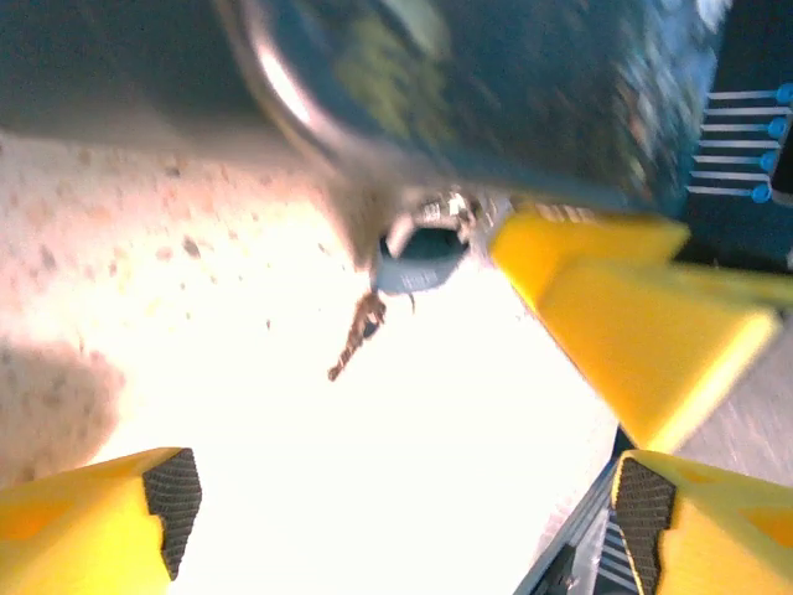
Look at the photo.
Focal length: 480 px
Q: how far r the fingers from the thin dark key at 359,332
Answer in m. Tell me briefly.
A: The thin dark key at 359,332 is 0.067 metres away.
Q: I need to know whether the tiny blue padlock at 421,248 is less than 0.2 metres from the hand's fingertips. Answer yes or no.
A: Yes.
